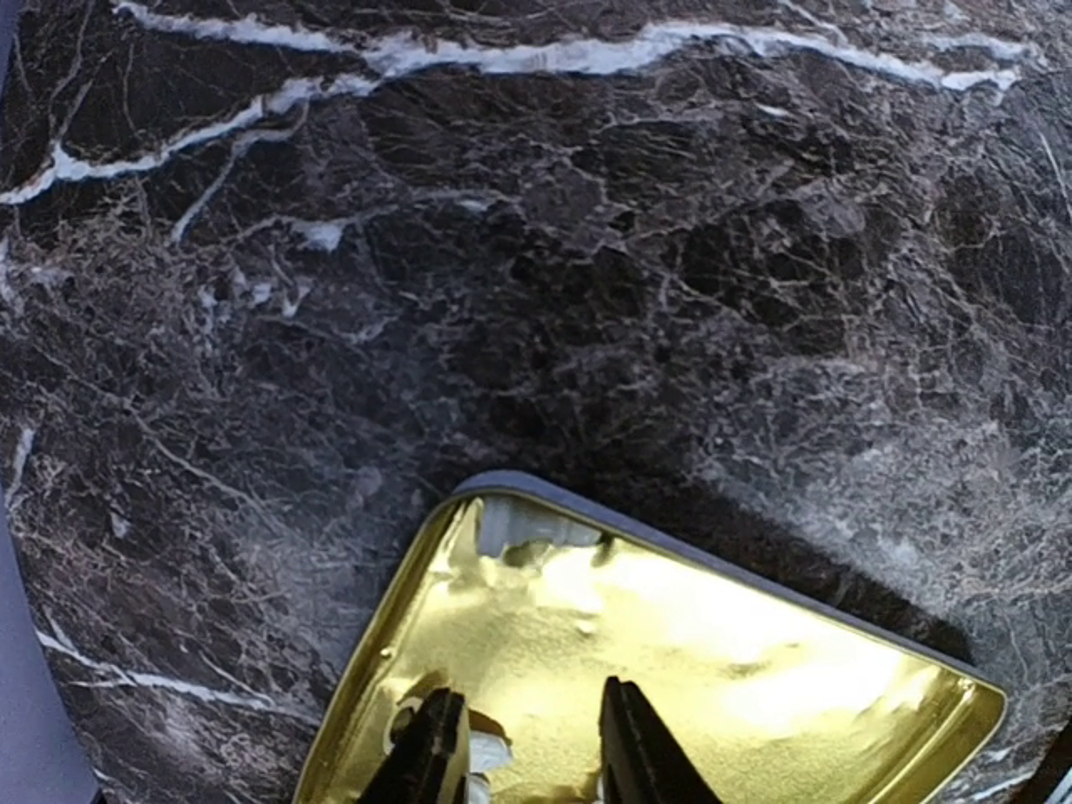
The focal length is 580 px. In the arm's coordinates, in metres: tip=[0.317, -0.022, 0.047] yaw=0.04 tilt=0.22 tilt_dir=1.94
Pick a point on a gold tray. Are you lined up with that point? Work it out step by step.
Gold tray: pixel (530, 593)
Where the gripper would land: (544, 614)
Error right in the image ≈ -0.003 m
Error up in the image ≈ 0.006 m
Image right, in the arm's axes = (cos(yaw), sin(yaw)) = (cos(0.04), sin(0.04)) = (0.999, 0.040)
Image up, in the arm's axes = (-sin(yaw), cos(yaw)) = (-0.040, 0.999)
Move = error right · image right + error up · image up = -0.003 · (0.999, 0.040) + 0.006 · (-0.040, 0.999) = (-0.003, 0.006) m
New position = tip + move = (0.317, -0.022) + (-0.003, 0.006) = (0.314, -0.016) m
Length of the move = √((-0.003)² + 0.006²) = 0.007 m
Lined up (within 0.02 m)? 0.007 < 0.02, so yes
